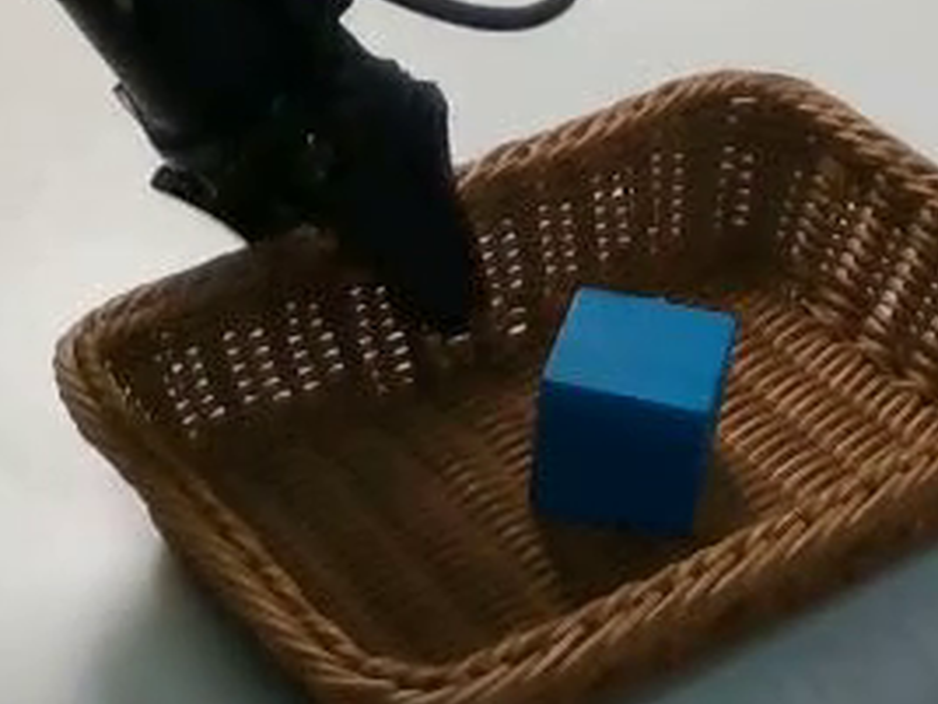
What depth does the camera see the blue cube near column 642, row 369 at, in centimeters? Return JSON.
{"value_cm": 63}

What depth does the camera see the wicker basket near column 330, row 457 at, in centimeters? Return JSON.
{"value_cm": 68}

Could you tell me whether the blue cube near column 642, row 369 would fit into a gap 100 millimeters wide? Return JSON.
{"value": true}

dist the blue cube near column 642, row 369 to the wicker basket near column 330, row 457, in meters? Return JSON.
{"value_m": 0.11}

